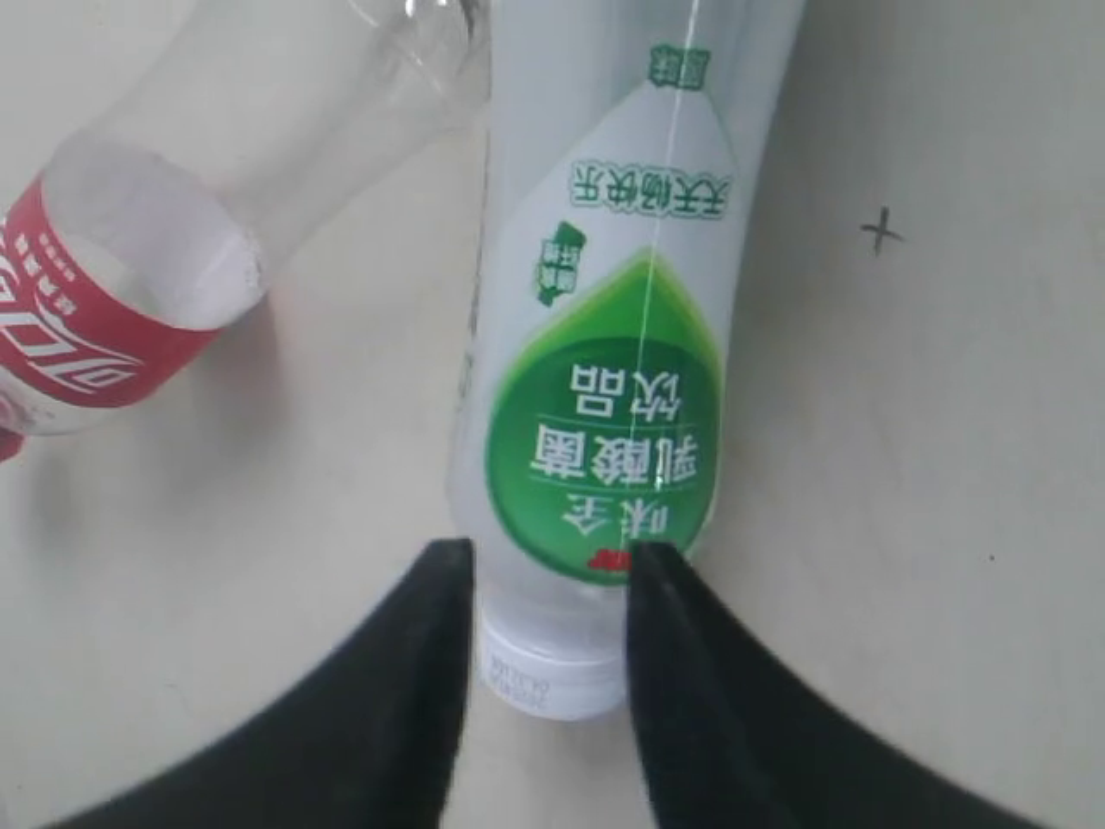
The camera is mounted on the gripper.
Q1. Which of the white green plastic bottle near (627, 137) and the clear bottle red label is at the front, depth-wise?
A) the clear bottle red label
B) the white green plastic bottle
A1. B)

